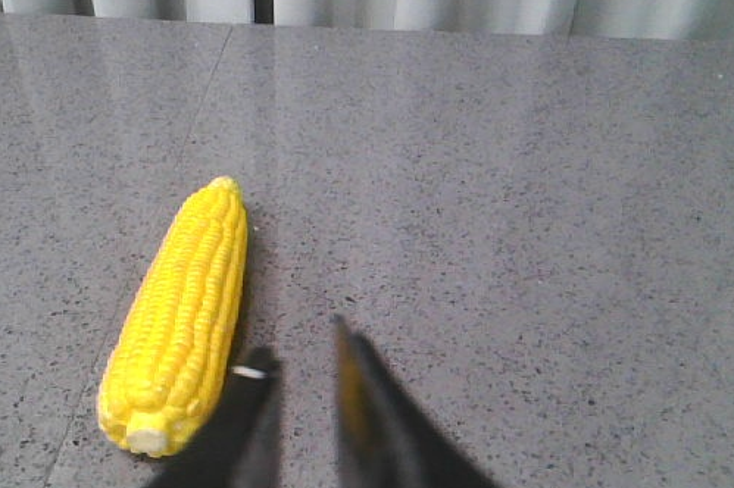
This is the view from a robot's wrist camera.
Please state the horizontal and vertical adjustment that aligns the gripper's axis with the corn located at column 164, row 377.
It's 2.3 in left and 3.8 in down.
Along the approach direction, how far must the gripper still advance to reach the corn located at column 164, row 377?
5.8 in from the fingertips.
